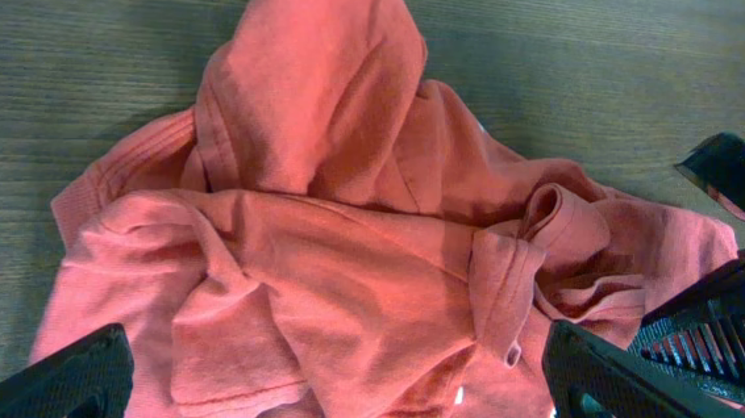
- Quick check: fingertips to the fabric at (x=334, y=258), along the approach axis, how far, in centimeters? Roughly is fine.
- That'd be 8 centimeters.
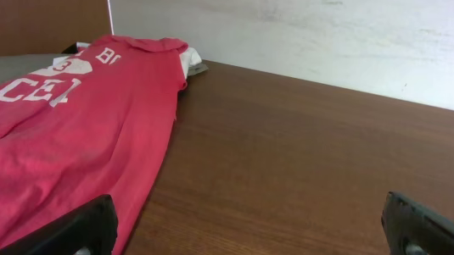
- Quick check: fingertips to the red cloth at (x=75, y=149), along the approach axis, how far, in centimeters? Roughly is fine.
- That'd be 19 centimeters.
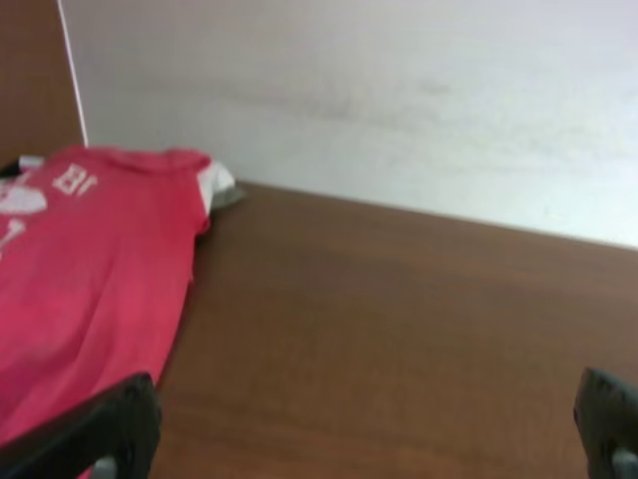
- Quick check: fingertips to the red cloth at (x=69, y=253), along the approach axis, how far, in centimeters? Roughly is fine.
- That'd be 25 centimeters.
